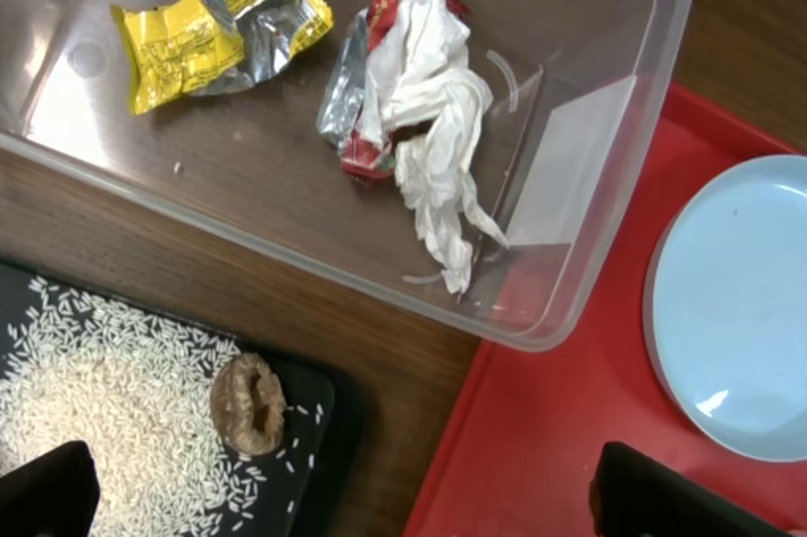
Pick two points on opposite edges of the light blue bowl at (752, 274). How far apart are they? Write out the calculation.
Actual size: about 18.1 cm
Opposite edges: (749, 162), (749, 455)
Apparent size = 455 - 162 = 293 px
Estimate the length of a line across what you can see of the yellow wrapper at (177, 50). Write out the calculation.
Actual size: about 5.5 cm
Opposite edges: (130, 59), (241, 38)
Apparent size = sqrt((241 - 130)^2 + (59 - 38)^2) = 113 px
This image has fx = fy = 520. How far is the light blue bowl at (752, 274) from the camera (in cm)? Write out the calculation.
Depth = focal length * actual size / apparent size = 520 * 18.1 / 293 = 32.1 cm
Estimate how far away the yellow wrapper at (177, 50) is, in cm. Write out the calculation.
Depth = focal length * actual size / apparent size = 520 * 5.5 / 113 = 25.3 cm
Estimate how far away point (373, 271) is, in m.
0.292
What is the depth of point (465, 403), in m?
0.299
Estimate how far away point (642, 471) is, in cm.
8.1
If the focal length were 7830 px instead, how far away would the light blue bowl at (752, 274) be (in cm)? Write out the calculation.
Depth = focal length * actual size / apparent size = 7830 * 18.1 / 293 = 483.7 cm
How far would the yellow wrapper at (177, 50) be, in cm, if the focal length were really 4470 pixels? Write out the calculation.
Depth = focal length * actual size / apparent size = 4470 * 5.5 / 113 = 217.6 cm
